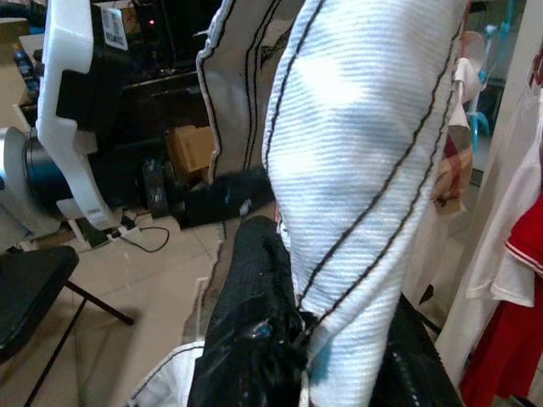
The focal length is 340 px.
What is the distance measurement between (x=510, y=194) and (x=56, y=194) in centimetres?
55.1

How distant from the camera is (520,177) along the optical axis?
475 mm

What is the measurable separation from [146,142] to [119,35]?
54mm

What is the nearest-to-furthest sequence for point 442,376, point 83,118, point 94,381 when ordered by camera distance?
point 442,376, point 83,118, point 94,381

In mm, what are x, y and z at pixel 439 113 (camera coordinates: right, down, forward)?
(31, -15, 61)

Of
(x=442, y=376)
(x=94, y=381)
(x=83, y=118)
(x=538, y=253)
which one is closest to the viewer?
(x=442, y=376)

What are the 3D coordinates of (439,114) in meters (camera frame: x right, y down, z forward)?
(0.030, -0.015, 0.061)

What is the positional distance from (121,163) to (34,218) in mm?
55

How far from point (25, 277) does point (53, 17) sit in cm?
97.0

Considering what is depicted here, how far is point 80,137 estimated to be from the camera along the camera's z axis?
0.146 m

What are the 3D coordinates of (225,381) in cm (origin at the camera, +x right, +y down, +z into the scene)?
(-0.8, 3.3, 6.0)

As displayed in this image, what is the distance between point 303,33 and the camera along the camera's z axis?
0.197 feet

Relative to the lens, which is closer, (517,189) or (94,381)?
(517,189)

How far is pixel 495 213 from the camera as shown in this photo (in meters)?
0.590

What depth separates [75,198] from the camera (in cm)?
16.6

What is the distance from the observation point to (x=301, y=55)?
6.0 centimetres

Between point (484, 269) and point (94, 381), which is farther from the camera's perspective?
point (94, 381)

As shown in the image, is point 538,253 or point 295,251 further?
point 538,253

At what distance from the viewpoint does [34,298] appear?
811 millimetres

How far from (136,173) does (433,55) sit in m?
0.147

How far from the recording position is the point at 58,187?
0.550 ft

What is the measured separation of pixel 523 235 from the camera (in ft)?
1.508

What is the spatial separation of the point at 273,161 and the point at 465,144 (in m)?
0.559
